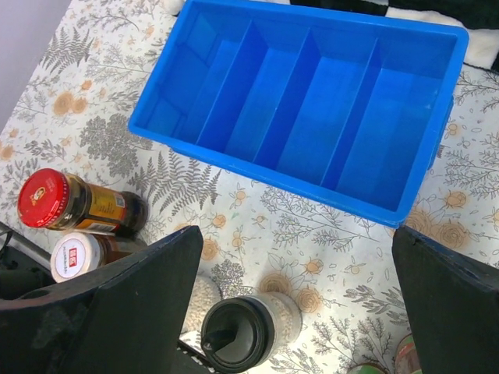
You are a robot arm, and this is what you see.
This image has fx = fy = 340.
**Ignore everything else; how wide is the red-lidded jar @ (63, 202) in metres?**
0.055m

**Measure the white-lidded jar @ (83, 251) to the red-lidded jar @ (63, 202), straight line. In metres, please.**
0.059m

